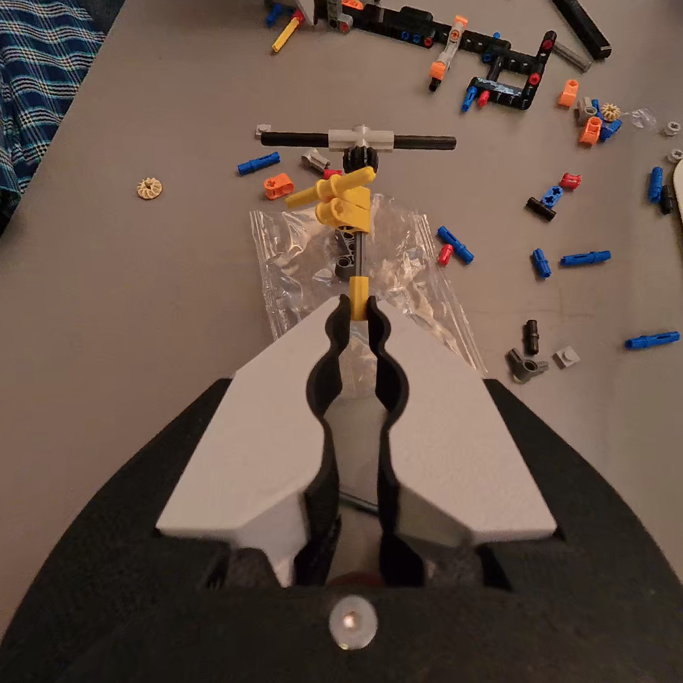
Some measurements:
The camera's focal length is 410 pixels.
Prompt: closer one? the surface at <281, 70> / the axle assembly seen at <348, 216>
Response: The axle assembly seen at <348, 216> is nearer the lens.

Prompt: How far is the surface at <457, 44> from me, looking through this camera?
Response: 0.259 m.

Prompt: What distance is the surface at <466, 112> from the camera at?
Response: Looks like 0.246 m.

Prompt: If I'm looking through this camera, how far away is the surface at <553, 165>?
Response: Close to 0.229 m.

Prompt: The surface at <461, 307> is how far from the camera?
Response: Around 0.197 m.

